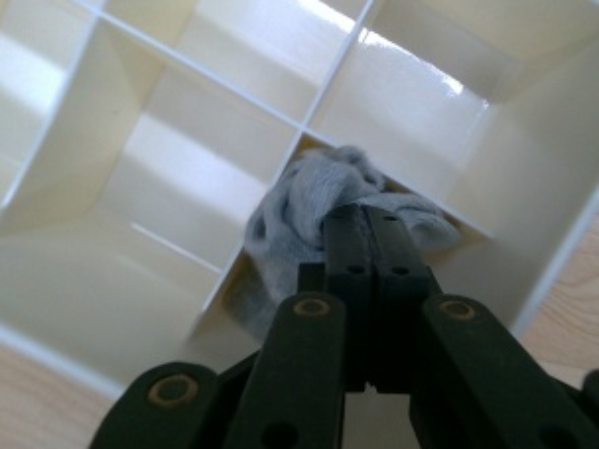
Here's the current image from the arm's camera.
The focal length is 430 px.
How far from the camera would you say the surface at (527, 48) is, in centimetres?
I'd say 13.8 centimetres.
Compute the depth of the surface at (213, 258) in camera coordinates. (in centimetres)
Approximately 16.1 centimetres.
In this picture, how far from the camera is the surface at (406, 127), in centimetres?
15.3 centimetres or so.
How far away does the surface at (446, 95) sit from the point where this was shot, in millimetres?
I'd say 151 millimetres.
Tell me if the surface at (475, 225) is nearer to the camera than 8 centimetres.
No.
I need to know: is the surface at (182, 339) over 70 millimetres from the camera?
Yes.
